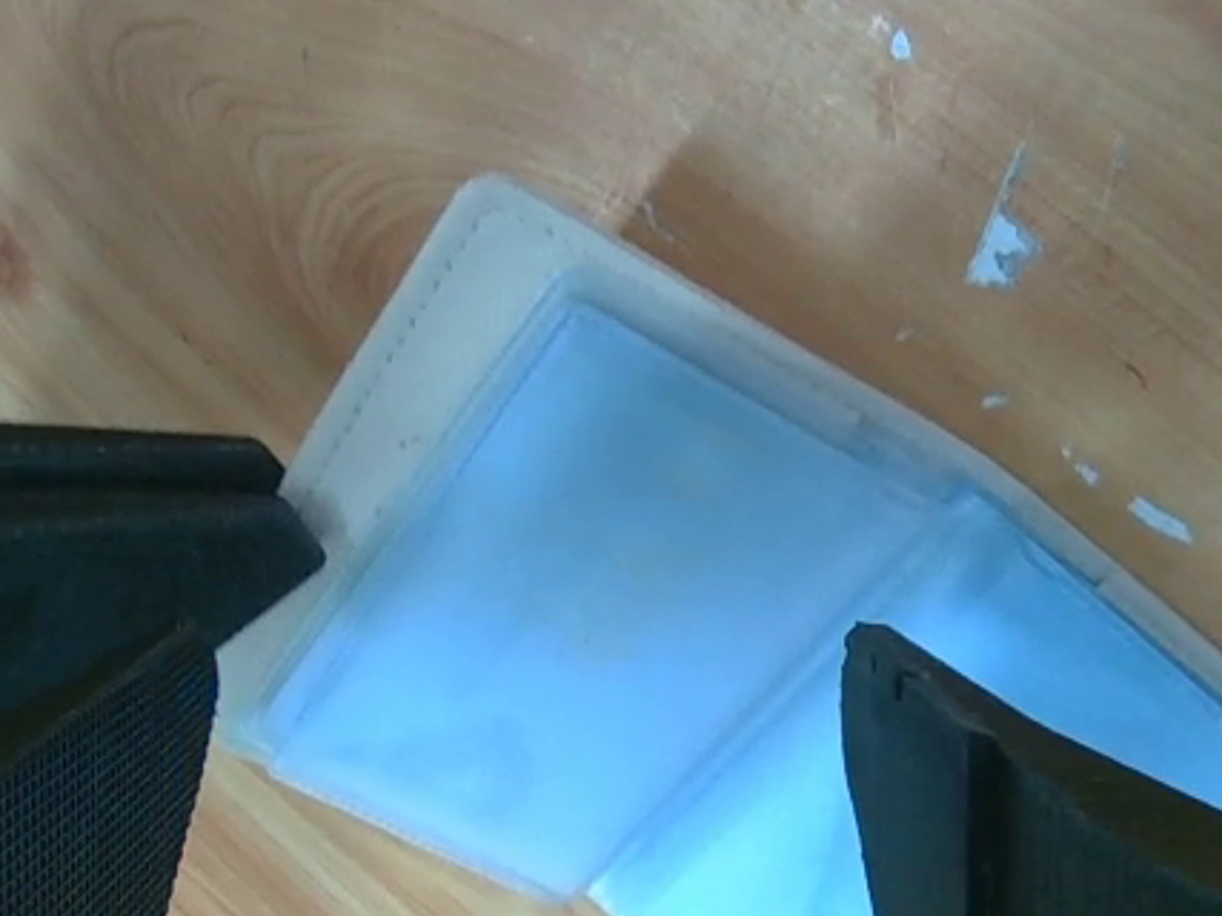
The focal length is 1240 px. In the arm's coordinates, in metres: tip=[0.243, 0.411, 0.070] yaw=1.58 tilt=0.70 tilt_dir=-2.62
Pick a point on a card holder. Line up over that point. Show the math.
Card holder: pixel (662, 591)
Going straight down, the gripper lands at: (585, 603)
Gap right in the image ≈ 0.009 m
Gap up in the image ≈ 0.001 m
Image right, in the arm's axes = (cos(yaw), sin(yaw)) = (cos(1.58), sin(1.58)) = (-0.009, 1.000)
Image up, in the arm's axes = (-sin(yaw), cos(yaw)) = (-1.000, -0.009)
Move = gap right × image right + gap up × image up = 0.009 × (-0.009, 1.000) + 0.001 × (-1.000, -0.009) = (-0.001, 0.009) m
Goal = tip + move = (0.243, 0.411) + (-0.001, 0.009) = (0.242, 0.420) m
Length of the move = √((-0.001)² + 0.009²) = 0.009 m
Lined up already (within 0.02 m)? 0.009 < 0.02, so yes
